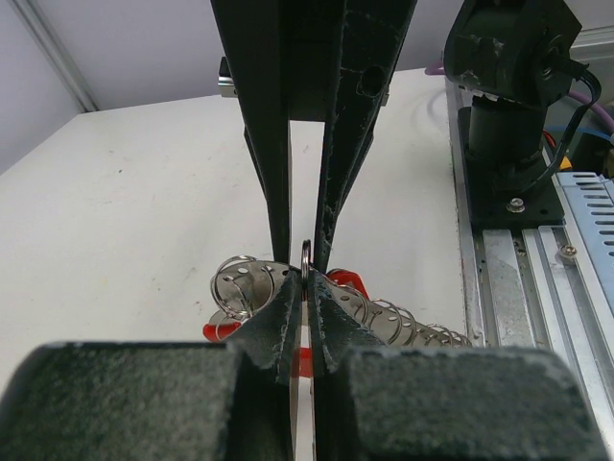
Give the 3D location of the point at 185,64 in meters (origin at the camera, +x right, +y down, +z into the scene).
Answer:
(-0.231, -0.321, 0.707)

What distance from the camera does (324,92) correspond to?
0.14 metres

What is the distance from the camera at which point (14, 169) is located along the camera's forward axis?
0.62 metres

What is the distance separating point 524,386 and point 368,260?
0.29 metres

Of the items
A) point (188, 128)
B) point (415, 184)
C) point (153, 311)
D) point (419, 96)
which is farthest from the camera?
point (188, 128)

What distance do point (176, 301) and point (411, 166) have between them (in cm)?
26.9

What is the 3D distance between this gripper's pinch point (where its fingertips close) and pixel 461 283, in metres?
0.18

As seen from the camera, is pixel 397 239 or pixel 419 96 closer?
pixel 397 239

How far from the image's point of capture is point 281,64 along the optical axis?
0.12 m

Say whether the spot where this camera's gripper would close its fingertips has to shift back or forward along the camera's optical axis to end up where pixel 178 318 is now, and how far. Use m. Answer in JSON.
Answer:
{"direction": "forward", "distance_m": 0.166}

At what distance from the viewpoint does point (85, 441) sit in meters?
0.03

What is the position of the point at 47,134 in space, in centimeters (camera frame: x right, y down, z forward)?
(-50.7, -19.4, 72.6)

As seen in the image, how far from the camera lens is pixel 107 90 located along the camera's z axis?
2.579 ft

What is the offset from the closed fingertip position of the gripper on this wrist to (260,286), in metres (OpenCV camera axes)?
(-0.019, 0.003, 0.000)

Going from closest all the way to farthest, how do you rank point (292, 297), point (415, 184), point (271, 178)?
point (292, 297), point (271, 178), point (415, 184)

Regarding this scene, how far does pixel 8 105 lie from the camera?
0.66m

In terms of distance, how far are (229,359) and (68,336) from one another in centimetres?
36.4

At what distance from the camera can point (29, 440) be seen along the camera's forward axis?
0.03 meters

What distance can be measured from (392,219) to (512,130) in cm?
12.6

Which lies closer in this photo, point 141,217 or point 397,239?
point 397,239

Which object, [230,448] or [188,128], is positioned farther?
[188,128]

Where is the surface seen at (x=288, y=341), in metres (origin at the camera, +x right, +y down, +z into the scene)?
(-0.004, 0.023, 0.081)

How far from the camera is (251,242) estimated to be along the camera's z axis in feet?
1.20

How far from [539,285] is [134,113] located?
2.270ft

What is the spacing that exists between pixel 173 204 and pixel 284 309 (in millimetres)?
377

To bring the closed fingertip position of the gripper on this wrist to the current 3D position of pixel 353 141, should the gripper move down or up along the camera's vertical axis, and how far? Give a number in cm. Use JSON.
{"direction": "up", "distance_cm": 5.0}

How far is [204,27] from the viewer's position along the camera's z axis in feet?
2.13
